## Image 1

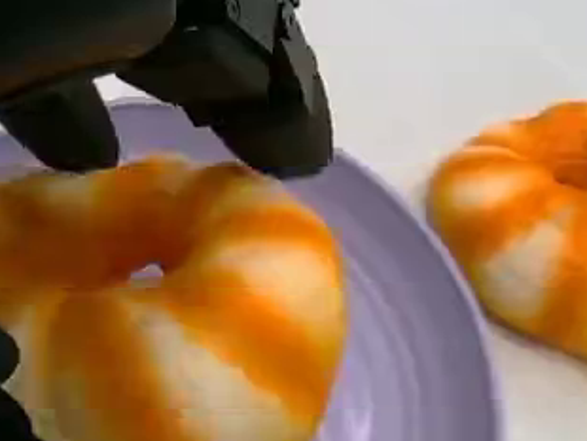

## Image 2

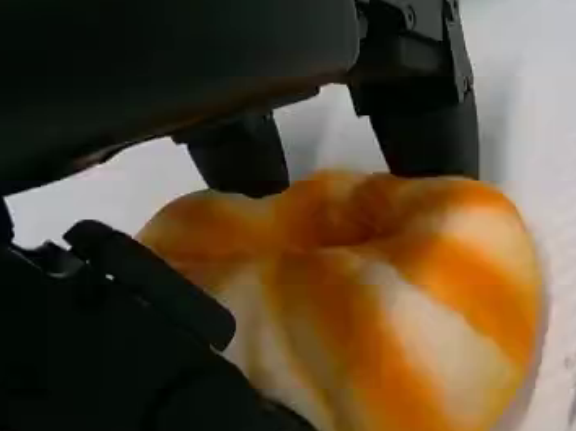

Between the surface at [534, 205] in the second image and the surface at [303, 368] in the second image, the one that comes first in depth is the surface at [303, 368] in the second image.
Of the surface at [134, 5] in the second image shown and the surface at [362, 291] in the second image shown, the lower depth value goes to the surface at [134, 5] in the second image shown.
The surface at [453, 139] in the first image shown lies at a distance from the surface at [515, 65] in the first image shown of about 5 cm.
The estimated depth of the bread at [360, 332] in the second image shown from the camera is 12 cm.
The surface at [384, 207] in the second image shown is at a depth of 14 cm.
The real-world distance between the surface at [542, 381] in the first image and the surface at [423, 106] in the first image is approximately 11 cm.
